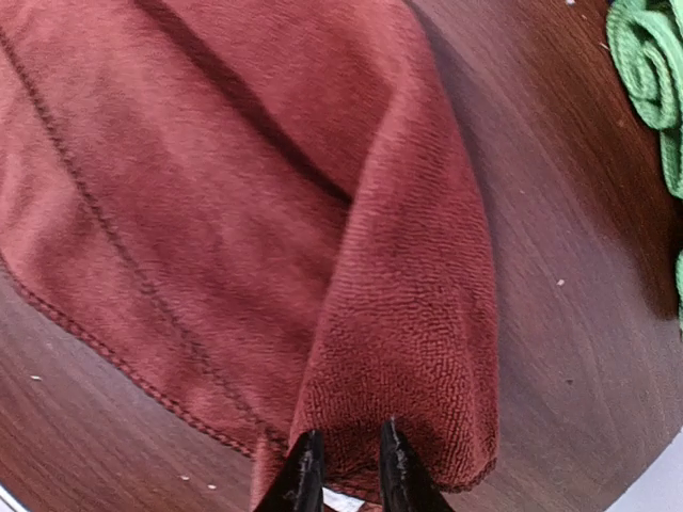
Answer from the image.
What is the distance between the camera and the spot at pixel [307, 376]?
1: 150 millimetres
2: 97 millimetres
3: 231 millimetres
2
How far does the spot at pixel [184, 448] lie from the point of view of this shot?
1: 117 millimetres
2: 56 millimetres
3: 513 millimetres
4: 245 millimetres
1
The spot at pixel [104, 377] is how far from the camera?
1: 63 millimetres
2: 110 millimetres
2
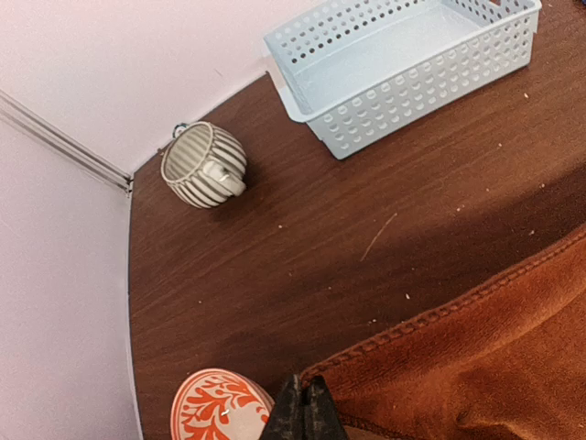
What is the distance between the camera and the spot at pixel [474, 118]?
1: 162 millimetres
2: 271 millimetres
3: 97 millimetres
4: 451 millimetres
2
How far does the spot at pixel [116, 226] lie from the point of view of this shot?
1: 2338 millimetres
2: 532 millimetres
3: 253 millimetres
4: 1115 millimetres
2
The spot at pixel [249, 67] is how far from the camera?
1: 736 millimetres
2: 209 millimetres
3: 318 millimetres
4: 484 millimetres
4
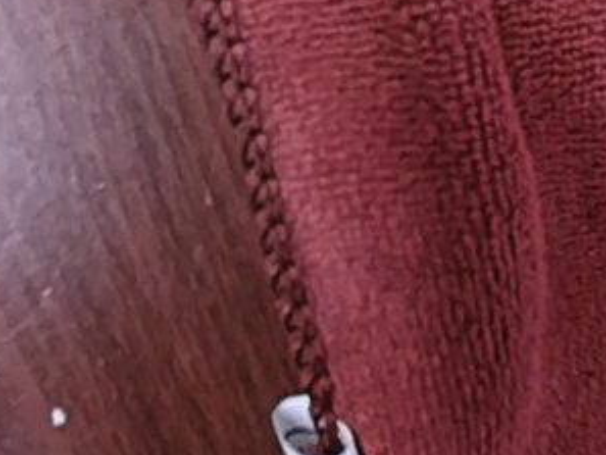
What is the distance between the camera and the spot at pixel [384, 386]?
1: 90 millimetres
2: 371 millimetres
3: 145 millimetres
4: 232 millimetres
1
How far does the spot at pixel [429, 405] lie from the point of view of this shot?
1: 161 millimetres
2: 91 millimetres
2
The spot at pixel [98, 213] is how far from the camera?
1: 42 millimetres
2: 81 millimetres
2
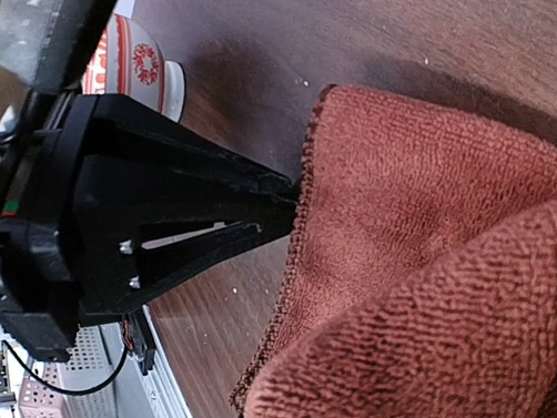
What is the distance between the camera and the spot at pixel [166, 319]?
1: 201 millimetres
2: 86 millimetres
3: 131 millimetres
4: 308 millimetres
4
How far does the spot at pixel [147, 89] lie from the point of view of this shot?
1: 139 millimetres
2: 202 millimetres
2
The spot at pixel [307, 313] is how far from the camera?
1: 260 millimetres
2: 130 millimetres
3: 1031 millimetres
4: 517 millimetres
2
